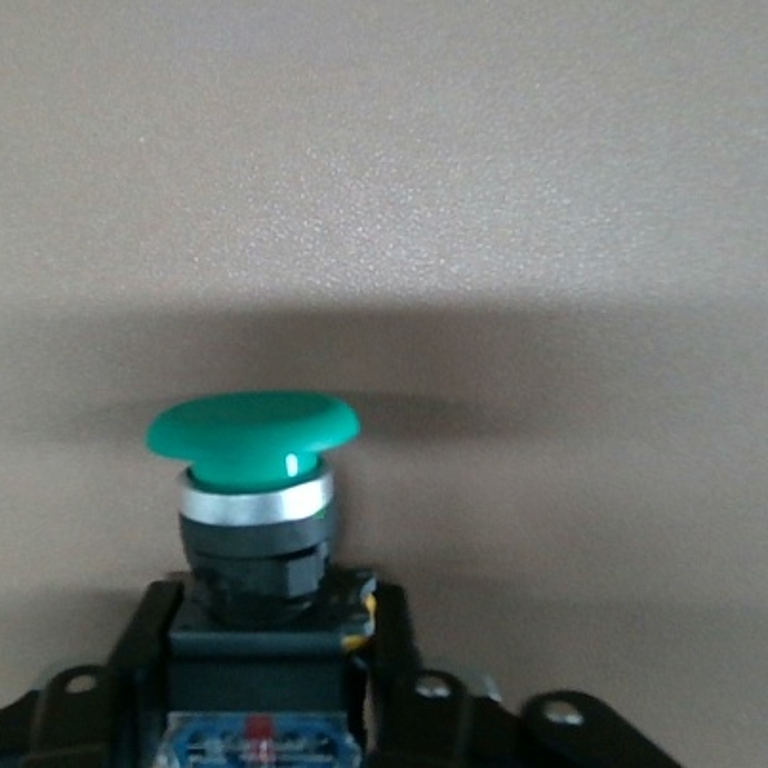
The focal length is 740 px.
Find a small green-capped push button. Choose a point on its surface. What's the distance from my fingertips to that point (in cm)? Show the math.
Where the fingertips would meet: at (280, 629), depth ≈ 16.4 cm
Small green-capped push button: at (250, 443), depth ≈ 12.7 cm
Ahead = object depth - fingertip depth = 12.7 - 16.4 = -3.7 cm
Right of the fingertips ≈ -0.3 cm
Down from the fingertips ≈ -4.6 cm
Total distance = sqrt(ahead^2 + right^2 + down^2) = sqrt((-3.7)^2 + (-0.3)^2 + (-4.6)^2) = 5.9 cm
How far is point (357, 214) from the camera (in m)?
0.15
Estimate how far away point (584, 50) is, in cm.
14.2
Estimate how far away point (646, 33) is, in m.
0.14
